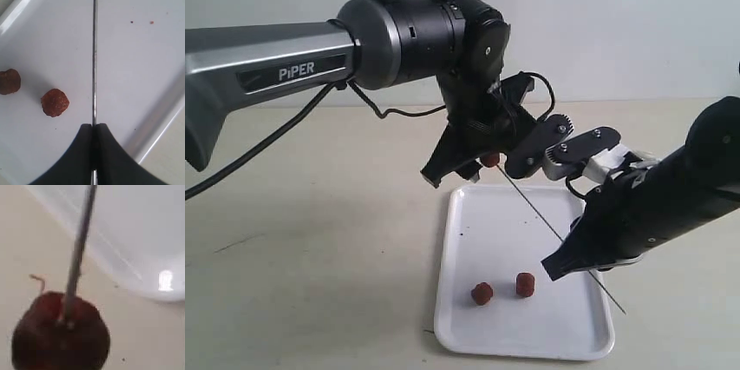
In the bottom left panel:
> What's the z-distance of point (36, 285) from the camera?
11.0 inches
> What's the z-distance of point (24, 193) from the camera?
9.5 inches
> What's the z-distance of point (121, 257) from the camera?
9.3 inches
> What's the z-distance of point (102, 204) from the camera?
8.9 inches
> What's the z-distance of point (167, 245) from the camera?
8.9 inches
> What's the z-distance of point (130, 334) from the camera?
10.8 inches
